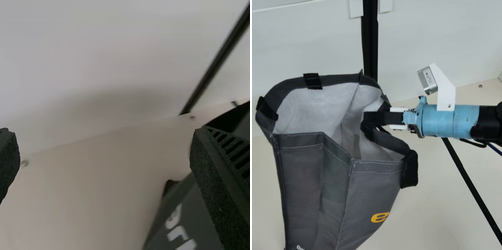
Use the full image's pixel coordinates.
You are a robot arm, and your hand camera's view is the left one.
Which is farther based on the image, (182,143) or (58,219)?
(182,143)

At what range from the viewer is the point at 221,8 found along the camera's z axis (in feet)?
1.323

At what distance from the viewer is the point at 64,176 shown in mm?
508

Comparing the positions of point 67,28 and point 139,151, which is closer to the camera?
point 67,28

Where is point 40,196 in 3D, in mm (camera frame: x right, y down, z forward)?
(-168, 142, 476)

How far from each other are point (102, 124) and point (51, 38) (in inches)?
10.28

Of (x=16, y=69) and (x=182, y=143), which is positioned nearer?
(x=16, y=69)

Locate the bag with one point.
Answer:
(176, 234)

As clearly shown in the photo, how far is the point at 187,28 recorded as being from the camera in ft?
1.352

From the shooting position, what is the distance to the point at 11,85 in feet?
1.183

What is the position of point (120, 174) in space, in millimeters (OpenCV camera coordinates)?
(-10, 109, 535)

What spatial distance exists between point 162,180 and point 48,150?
265mm

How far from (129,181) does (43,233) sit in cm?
19.7

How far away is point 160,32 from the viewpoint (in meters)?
0.396

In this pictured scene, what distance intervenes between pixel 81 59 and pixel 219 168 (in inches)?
12.93

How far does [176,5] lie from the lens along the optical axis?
36.2 centimetres

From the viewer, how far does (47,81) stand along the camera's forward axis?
38.4cm

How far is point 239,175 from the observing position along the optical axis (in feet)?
0.273
